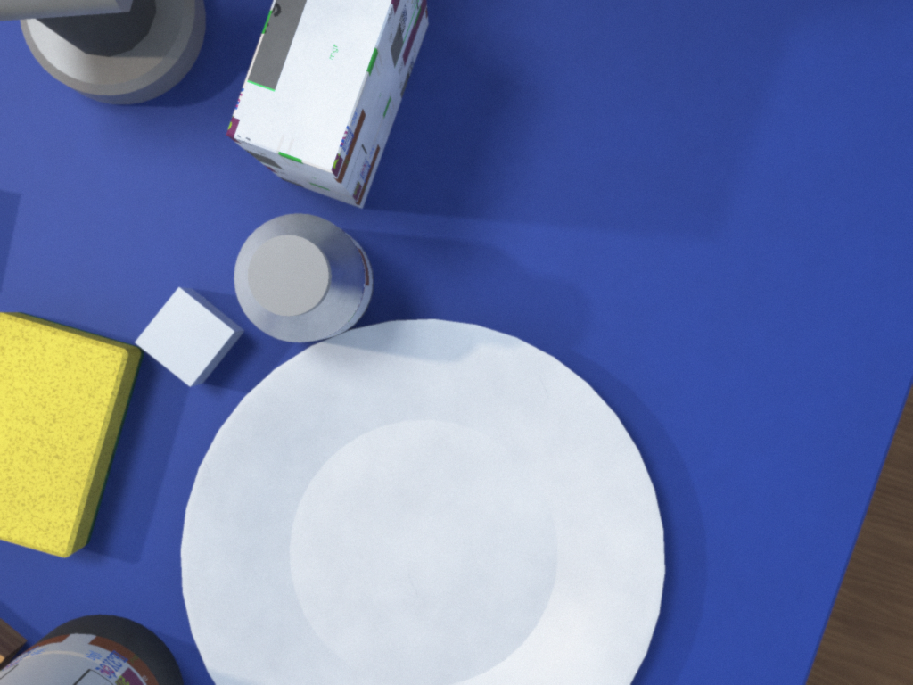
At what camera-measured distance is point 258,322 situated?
1.831 feet

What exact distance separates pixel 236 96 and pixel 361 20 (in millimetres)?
177

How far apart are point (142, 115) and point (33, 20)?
63mm

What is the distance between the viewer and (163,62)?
60.8cm

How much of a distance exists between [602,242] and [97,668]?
28.4 cm

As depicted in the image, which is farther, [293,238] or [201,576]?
[201,576]

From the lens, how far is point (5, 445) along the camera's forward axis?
610 millimetres

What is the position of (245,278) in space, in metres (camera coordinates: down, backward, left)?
(-0.025, -0.550, 0.082)

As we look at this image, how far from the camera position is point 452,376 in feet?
2.074

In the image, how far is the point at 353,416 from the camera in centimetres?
63.8

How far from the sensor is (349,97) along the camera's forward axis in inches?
18.85

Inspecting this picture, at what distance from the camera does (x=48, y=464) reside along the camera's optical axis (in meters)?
0.610

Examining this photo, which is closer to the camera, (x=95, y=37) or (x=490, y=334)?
(x=95, y=37)

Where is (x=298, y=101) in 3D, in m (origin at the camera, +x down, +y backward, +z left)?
(-0.081, -0.479, 0.053)

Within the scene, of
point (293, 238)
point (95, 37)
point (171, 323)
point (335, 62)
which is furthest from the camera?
point (171, 323)

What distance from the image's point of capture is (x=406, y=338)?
2.045 ft

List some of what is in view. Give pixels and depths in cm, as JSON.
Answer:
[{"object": "block", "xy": [189, 336], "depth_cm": 61.3}, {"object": "bottle", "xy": [303, 278], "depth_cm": 52.5}]

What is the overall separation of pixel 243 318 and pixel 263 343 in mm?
14
